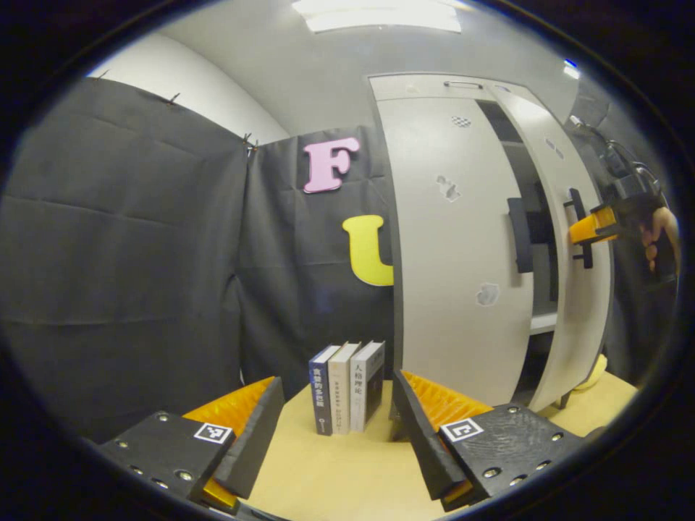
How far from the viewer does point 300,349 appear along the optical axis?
39.25 inches

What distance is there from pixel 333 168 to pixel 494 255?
89.4cm

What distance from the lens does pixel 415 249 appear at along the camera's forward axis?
0.404m

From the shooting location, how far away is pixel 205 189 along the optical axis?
801 mm

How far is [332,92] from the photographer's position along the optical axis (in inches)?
66.84

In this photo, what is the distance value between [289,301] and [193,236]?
51.5 cm

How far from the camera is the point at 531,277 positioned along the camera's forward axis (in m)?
0.324

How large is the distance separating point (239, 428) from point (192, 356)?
0.853 metres

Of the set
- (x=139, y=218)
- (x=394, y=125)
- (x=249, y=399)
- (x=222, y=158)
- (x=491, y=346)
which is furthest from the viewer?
(x=222, y=158)

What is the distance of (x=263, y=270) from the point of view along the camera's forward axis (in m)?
0.977

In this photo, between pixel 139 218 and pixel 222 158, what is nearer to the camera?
pixel 139 218

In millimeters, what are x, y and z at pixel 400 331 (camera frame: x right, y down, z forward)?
(100, 148, 403)

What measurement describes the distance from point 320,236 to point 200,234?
510mm

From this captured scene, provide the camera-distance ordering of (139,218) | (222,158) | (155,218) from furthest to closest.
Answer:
(222,158) → (155,218) → (139,218)

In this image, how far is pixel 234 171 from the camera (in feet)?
3.167

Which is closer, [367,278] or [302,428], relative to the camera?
[302,428]

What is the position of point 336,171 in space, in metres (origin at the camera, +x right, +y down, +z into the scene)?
(-0.048, -0.478, 1.025)

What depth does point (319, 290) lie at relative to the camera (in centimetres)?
98.4

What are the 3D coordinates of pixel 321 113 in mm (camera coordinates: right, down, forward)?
(-260, -1833, 2057)

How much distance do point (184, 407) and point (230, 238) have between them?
2.804 ft

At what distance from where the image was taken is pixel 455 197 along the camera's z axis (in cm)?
38.4

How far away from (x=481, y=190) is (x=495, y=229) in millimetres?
88

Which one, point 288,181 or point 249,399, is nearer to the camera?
point 249,399
